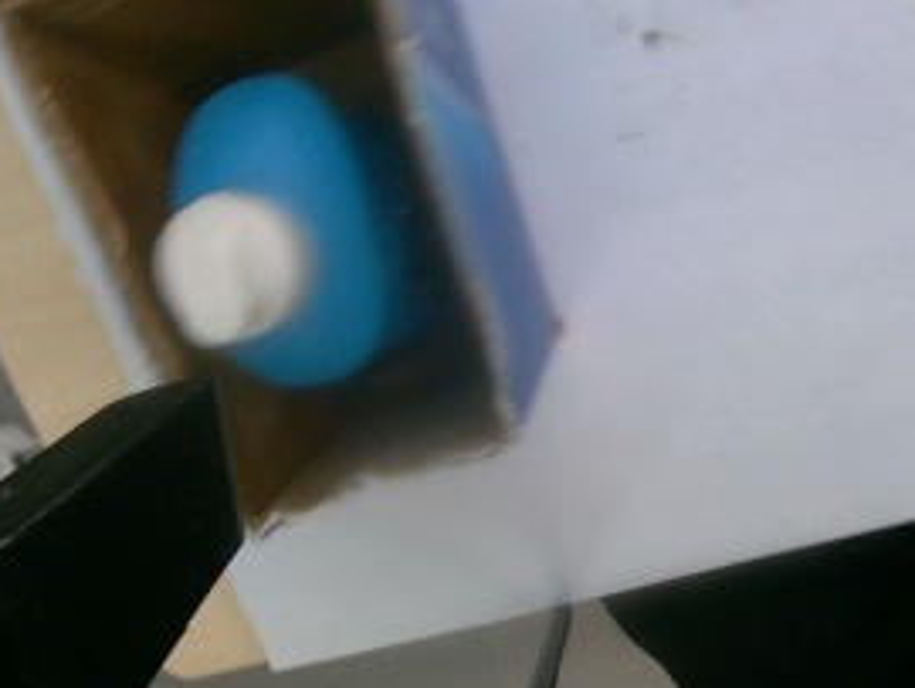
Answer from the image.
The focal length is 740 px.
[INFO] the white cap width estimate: 0.033 m
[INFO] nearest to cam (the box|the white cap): The white cap
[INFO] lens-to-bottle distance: 0.172 m
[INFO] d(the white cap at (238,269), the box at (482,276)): 0.068 m
